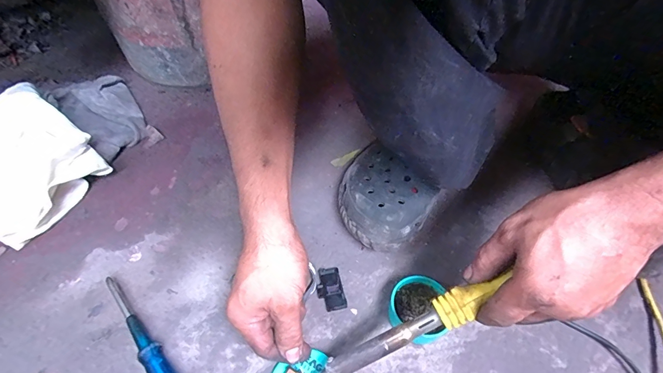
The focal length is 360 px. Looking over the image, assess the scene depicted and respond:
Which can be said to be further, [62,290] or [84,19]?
[84,19]

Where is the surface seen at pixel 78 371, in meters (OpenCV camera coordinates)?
(-0.234, 0.171, 0.335)

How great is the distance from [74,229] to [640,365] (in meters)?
0.62

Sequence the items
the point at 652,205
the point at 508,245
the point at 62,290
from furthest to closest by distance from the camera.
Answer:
1. the point at 62,290
2. the point at 508,245
3. the point at 652,205

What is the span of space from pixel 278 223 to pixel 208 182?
0.698 ft

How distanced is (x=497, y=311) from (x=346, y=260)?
0.18 m

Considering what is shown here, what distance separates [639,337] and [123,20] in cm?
73.6

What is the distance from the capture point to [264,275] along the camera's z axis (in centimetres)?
29.9

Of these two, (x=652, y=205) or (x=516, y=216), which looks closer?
(x=652, y=205)

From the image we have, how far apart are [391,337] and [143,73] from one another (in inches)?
21.54

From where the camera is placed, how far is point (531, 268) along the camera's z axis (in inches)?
9.51

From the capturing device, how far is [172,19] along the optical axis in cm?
49.7

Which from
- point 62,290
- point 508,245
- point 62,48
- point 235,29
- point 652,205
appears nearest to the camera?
point 652,205

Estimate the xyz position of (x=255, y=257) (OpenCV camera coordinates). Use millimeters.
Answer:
(-63, 59, 302)

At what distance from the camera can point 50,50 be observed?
68.2 centimetres

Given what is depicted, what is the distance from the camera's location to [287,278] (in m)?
0.30

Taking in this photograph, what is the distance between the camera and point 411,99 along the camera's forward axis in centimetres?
25.2

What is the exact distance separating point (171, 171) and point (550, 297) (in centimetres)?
44.8

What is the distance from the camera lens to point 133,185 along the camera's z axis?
1.554ft

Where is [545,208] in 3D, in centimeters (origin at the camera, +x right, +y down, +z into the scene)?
(15.0, 1.5, 25.5)

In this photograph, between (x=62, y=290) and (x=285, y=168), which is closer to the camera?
(x=285, y=168)

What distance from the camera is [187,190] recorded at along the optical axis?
1.546 ft

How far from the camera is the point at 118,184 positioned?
0.47 meters
